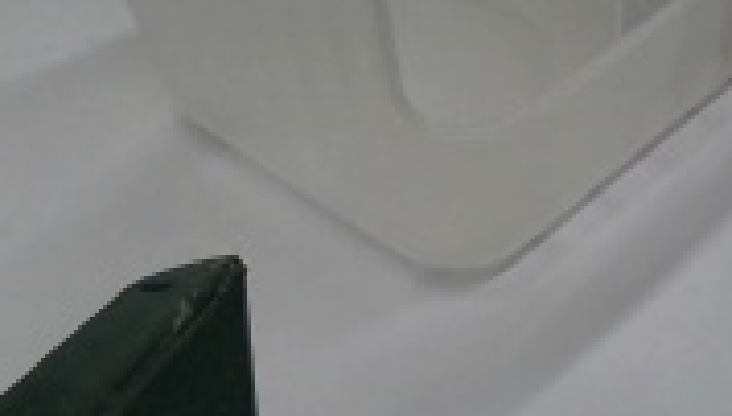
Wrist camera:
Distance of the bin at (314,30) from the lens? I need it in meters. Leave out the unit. 0.191
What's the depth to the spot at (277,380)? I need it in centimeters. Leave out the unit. 20.5
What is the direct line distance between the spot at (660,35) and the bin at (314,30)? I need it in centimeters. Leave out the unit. 8.7
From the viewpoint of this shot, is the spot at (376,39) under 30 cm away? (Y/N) Y
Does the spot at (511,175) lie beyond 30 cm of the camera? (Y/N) N
